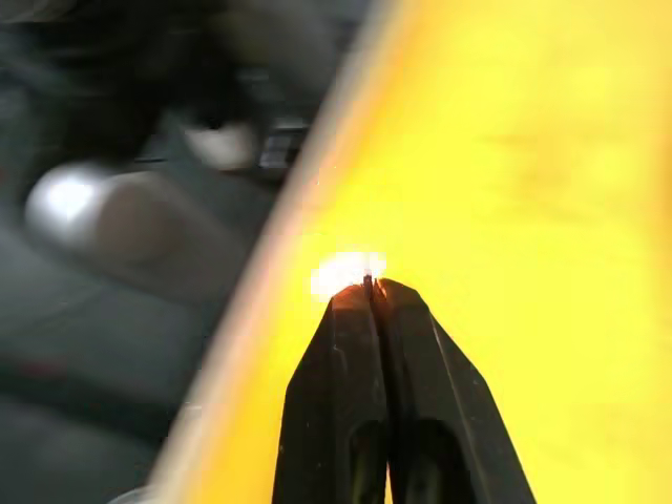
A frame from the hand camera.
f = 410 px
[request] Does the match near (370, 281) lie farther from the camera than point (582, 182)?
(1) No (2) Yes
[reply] 1
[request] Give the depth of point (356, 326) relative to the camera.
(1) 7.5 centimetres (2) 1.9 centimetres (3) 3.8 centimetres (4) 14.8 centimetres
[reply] 1
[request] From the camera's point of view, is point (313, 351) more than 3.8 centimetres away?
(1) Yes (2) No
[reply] 1
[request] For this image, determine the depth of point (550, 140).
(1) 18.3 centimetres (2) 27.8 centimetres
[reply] 1
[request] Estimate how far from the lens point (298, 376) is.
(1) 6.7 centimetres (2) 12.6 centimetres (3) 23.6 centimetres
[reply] 1
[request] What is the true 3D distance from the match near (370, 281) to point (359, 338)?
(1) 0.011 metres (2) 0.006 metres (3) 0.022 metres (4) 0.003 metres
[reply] 3
